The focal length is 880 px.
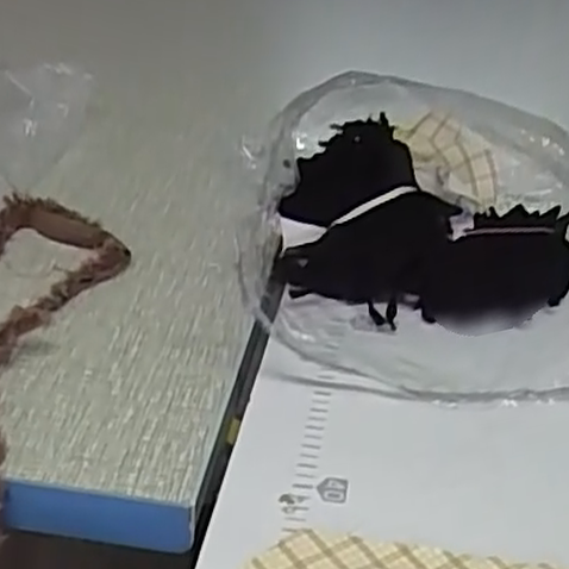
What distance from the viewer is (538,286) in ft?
1.236

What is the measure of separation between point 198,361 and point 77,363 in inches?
1.84

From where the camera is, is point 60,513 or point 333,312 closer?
point 60,513

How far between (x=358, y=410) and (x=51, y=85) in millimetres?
313

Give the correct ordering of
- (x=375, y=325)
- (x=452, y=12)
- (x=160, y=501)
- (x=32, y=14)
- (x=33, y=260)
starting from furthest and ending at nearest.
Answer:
(x=32, y=14) > (x=452, y=12) > (x=33, y=260) > (x=375, y=325) > (x=160, y=501)

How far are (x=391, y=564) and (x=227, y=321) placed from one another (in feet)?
0.473

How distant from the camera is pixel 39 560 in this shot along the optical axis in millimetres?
699

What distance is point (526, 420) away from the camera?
1.043ft

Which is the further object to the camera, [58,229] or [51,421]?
[58,229]

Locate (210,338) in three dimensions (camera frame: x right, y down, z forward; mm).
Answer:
(-30, 22, 362)

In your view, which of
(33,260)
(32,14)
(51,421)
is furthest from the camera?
(32,14)

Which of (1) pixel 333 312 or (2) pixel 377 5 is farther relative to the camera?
(2) pixel 377 5

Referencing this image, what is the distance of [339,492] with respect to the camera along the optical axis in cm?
28.9

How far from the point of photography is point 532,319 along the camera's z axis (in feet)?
1.207

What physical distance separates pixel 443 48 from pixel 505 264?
692 mm

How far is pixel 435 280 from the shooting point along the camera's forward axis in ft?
1.248

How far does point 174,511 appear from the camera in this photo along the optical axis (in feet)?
0.952

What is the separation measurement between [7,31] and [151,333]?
2.631ft

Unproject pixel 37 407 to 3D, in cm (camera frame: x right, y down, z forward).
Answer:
(-9.0, 4.5, 32.3)

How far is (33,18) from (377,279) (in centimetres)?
79.8

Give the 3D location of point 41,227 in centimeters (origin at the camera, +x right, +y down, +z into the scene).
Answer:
(-11.5, -2.6, 42.6)

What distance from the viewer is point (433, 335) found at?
1.192ft

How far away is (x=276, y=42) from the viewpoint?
1088 millimetres
